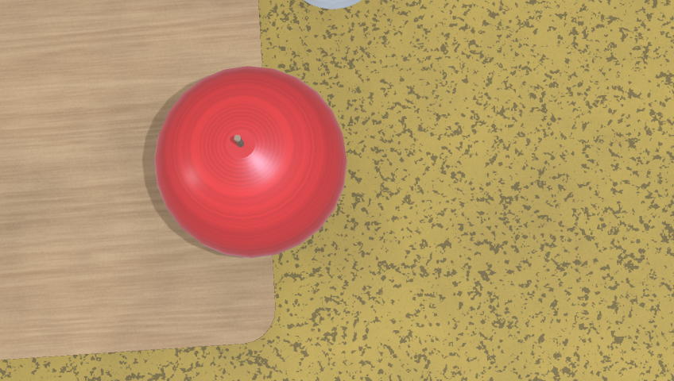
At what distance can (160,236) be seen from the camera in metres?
0.591

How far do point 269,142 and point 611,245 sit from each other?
0.153 m

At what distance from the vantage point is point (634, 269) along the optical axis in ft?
1.902

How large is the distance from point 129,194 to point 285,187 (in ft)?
0.314

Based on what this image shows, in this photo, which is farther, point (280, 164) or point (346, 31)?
point (346, 31)

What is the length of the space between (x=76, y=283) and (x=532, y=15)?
0.221 m

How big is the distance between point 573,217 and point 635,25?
86mm

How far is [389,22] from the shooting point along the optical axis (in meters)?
0.603

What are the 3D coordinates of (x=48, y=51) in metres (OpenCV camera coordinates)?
(-0.123, -0.059, 0.607)

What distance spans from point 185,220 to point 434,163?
11.2 centimetres

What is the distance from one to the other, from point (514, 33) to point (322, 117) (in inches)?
4.17

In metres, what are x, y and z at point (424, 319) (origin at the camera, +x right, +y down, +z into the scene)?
(0.035, 0.053, 0.581)

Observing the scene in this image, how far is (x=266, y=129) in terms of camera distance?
526mm

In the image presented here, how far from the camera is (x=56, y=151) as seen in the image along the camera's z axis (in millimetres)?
599

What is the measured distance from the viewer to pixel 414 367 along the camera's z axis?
57.7 centimetres

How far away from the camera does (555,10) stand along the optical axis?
1.968ft

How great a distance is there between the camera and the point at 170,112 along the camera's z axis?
0.548m

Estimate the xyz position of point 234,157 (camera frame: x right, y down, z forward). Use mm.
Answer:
(-38, -12, 524)

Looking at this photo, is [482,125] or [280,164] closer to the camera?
[280,164]

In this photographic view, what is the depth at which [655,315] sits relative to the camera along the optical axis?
22.68 inches

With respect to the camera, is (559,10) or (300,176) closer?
(300,176)
